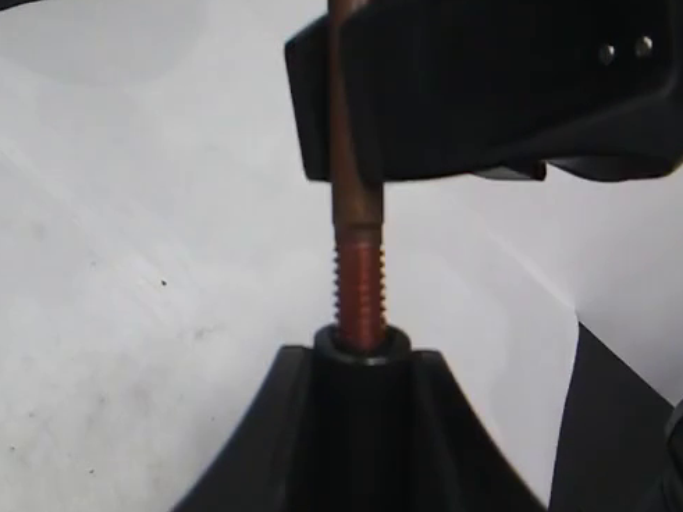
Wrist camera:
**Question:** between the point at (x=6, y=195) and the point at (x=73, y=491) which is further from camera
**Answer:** the point at (x=6, y=195)

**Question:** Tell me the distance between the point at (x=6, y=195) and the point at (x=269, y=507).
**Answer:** ~0.411 m

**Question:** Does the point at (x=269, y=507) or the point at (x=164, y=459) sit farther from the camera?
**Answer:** the point at (x=164, y=459)

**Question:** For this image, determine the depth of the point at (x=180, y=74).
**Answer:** ~0.611 m

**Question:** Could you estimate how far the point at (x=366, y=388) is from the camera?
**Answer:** ~0.105 m

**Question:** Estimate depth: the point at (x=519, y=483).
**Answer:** ~0.086 m

